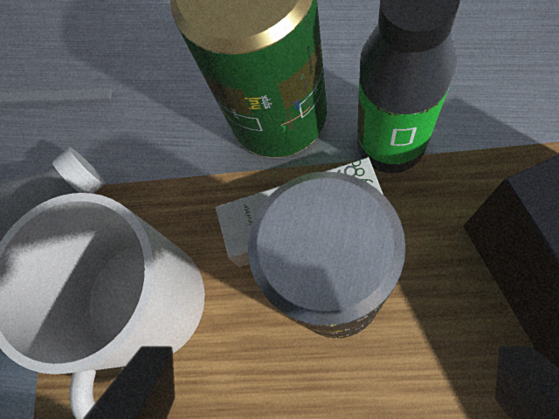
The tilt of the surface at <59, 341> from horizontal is 88°.
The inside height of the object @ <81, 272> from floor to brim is 3.2 inches.
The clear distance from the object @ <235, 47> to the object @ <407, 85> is 0.9 inches.
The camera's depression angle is 71°.
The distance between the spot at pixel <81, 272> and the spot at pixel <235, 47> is 6.6 inches.
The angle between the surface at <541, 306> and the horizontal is 90°.
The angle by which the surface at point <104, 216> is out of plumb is 2°.
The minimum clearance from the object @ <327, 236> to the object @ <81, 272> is 2.0 inches.
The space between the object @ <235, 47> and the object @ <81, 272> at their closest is 3.0 inches.
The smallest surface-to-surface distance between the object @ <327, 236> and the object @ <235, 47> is 2.6 inches.
